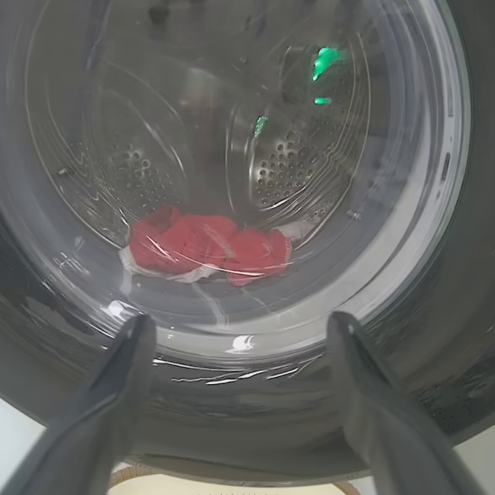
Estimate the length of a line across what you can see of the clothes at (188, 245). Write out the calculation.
Physical size ≈ 15.1 cm
Edge pixels: (128, 235), (288, 263)
Size in pixels = √((288 − 128)² + (263 − 235)²) = 162 px
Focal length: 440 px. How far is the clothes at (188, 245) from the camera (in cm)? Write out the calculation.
Depth = focal length × physical size ÷ size in pixels = 440 × 15.1 ÷ 162 = 41.0 cm
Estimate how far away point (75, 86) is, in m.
0.330
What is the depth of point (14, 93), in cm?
30.9
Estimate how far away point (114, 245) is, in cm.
41.1
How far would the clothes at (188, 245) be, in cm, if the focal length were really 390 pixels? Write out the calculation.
Depth = focal length × physical size ÷ size in pixels = 390 × 15.1 ÷ 162 = 36.4 cm
